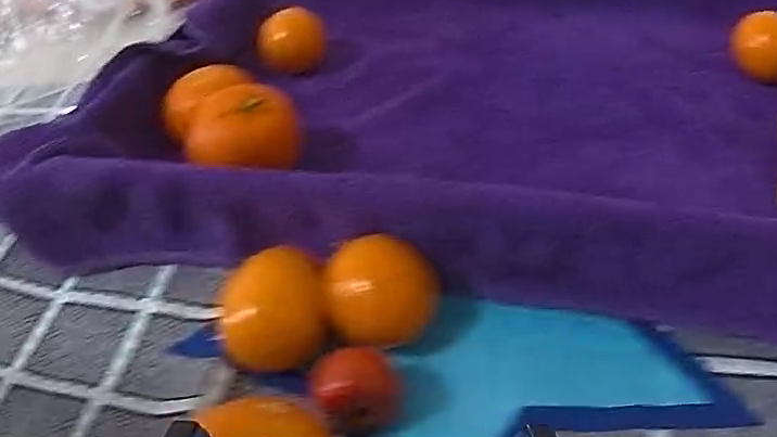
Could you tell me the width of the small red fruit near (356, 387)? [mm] 24 millimetres
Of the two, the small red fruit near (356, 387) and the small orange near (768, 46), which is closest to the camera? the small red fruit
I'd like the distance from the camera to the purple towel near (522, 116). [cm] 25.5 centimetres
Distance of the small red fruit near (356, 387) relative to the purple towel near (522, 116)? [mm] 142 millimetres
